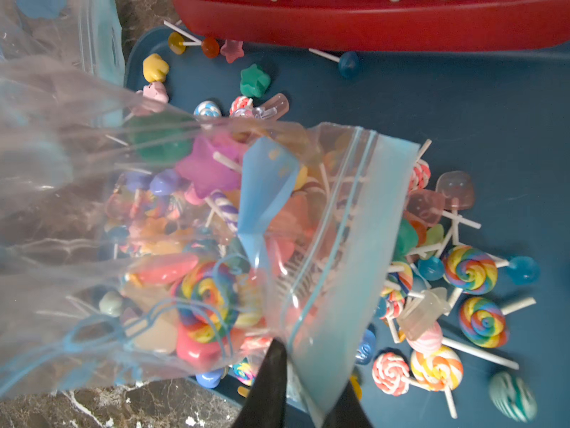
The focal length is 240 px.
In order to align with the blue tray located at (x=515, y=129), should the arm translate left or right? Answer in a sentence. With respect to the fingers, the blue tray located at (x=515, y=129) is located on the right.
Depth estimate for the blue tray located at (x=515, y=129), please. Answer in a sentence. In this image, the depth of the blue tray located at (x=515, y=129) is roughly 14.3 cm.
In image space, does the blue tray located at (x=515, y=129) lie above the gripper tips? Yes.
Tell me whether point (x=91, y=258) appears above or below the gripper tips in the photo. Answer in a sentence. Point (x=91, y=258) appears above the gripper tips in the photo.
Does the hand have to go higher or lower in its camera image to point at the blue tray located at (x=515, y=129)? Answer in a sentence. For the fingers to point right at the blue tray located at (x=515, y=129), the wrist-cam view says move up.
